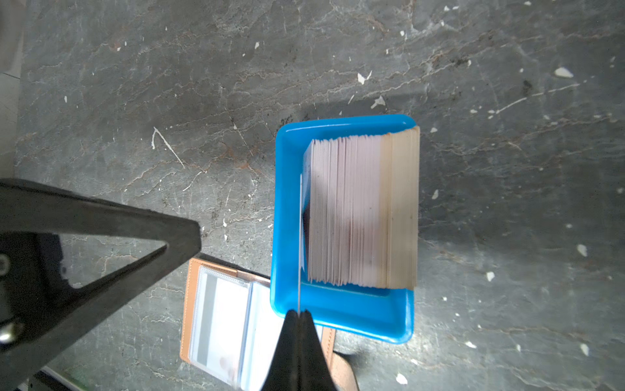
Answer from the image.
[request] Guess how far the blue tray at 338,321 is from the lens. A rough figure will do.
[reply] 6 in
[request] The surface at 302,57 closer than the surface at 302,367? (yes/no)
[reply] No
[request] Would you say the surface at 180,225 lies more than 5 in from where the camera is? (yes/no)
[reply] No
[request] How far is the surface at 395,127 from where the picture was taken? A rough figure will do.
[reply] 5 in
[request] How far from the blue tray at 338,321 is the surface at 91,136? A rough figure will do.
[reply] 16 in
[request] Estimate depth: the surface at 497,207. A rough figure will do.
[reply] 6 in
